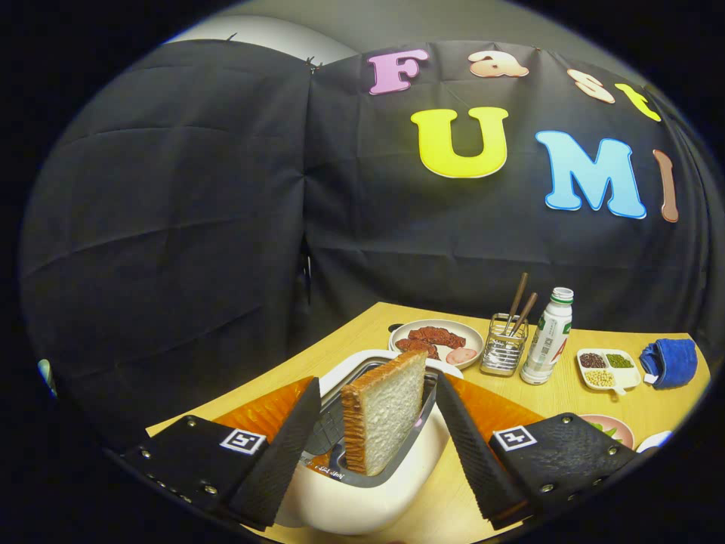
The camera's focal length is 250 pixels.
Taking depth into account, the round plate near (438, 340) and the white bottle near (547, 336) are 243 millimetres apart.
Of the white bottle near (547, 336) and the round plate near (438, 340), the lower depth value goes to the white bottle.
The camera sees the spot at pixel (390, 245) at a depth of 837 millimetres.
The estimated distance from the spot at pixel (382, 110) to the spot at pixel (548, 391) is 1093 millimetres.
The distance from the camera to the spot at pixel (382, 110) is 760 millimetres.
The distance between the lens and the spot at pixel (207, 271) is 654 millimetres.
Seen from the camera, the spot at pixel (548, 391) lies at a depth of 288 millimetres.
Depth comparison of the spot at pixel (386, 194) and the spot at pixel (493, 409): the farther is the spot at pixel (386, 194).
